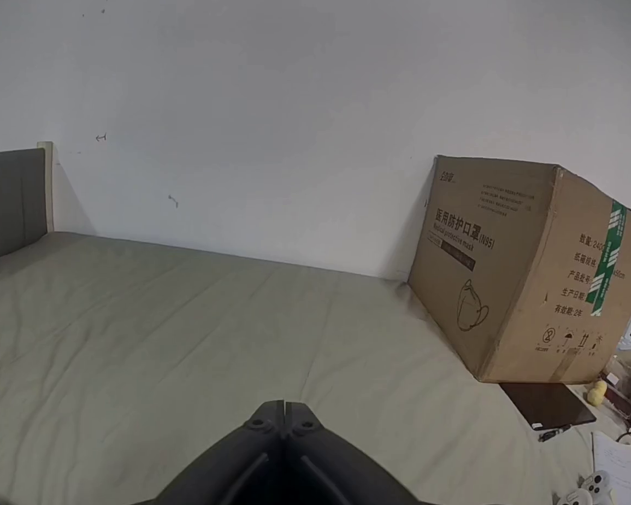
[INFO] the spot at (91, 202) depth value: 40.6 in
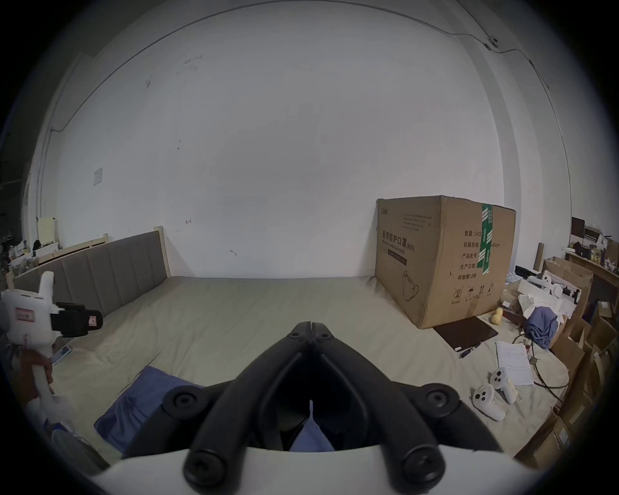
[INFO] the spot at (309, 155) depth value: 40.0 in
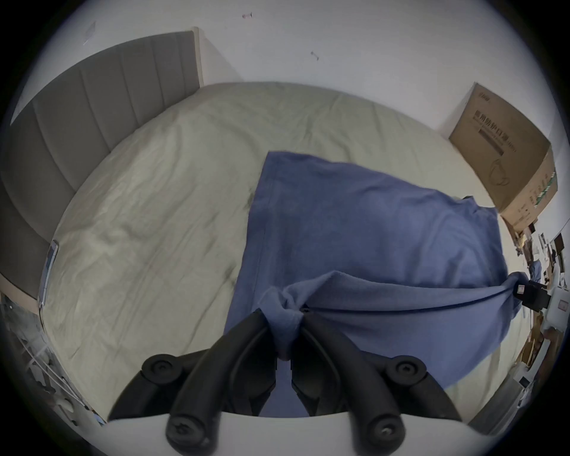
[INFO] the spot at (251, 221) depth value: 7.1 in
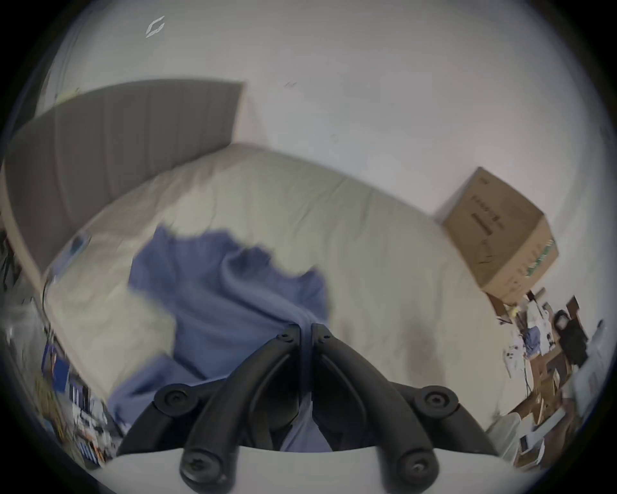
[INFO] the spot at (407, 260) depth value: 20.4 in
